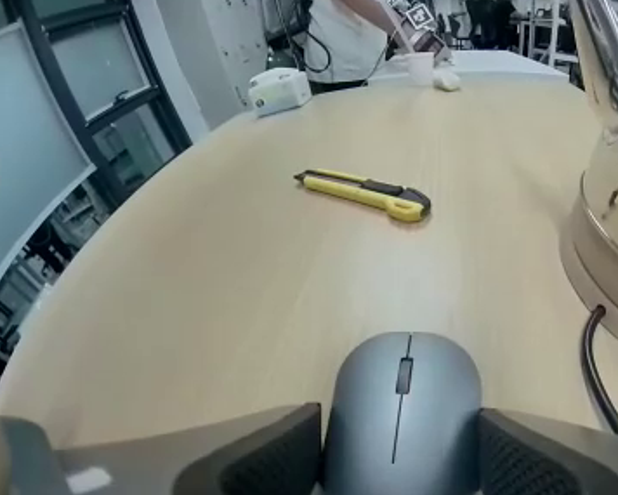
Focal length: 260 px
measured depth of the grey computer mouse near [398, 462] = 6 cm
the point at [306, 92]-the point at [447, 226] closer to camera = The point at [447, 226]
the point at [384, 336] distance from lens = 10 cm
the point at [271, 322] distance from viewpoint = 17 cm
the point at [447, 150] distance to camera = 27 cm
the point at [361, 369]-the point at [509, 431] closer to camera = The point at [509, 431]
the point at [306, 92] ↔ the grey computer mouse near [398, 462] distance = 79 cm
